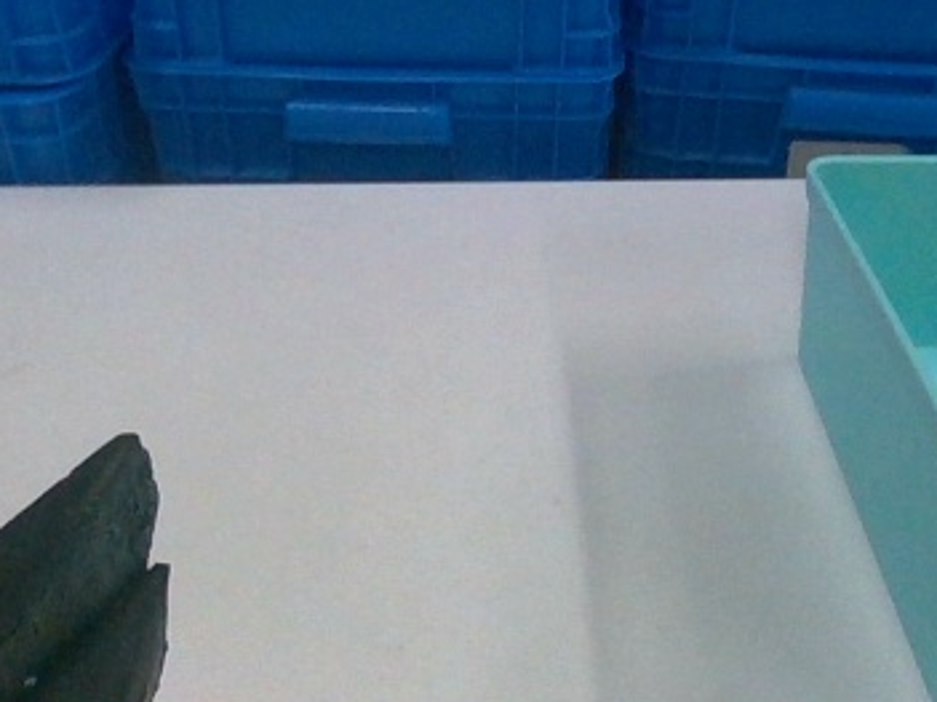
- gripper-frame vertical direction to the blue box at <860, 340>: down
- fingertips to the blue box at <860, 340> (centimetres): 32.0
